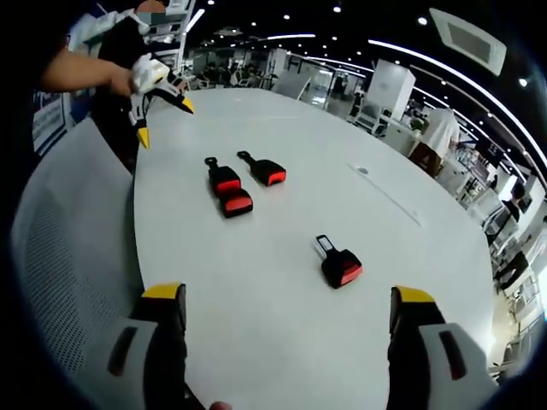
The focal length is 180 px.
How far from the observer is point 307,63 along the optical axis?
4.320 meters

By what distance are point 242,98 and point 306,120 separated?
1.845 feet

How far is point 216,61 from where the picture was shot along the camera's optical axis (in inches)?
150.55

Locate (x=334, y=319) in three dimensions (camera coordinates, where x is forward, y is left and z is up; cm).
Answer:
(19.5, -7.1, -14.3)

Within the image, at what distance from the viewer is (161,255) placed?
21.3cm

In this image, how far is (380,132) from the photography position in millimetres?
2631

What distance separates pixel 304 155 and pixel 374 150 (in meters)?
0.434

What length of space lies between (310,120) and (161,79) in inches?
29.05

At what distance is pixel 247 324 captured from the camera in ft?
0.580

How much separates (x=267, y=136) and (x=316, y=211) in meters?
0.362

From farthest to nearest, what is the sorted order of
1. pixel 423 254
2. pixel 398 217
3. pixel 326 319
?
1. pixel 398 217
2. pixel 423 254
3. pixel 326 319

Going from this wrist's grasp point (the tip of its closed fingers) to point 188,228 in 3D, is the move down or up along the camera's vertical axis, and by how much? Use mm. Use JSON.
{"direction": "up", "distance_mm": 31}

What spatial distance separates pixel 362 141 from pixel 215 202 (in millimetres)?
768

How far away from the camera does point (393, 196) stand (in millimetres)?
452

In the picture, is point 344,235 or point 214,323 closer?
point 214,323

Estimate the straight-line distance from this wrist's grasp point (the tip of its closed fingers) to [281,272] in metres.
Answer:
0.114

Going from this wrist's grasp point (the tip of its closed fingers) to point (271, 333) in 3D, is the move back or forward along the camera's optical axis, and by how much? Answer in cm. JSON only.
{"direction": "forward", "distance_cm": 4.8}

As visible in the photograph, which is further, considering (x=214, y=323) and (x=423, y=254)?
(x=423, y=254)

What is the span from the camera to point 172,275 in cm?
19.8

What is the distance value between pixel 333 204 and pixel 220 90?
1.600 metres

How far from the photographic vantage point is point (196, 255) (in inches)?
8.96

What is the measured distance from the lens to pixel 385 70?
2710 mm

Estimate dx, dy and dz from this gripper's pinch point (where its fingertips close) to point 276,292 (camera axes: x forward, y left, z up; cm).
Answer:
(8.8, 0.9, -4.6)

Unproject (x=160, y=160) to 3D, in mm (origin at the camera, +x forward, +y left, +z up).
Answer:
(380, 309, 125)

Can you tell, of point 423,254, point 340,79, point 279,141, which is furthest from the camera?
point 340,79

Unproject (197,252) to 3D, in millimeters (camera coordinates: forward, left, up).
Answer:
(233, 117, -62)

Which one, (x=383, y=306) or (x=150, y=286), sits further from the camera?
(x=383, y=306)
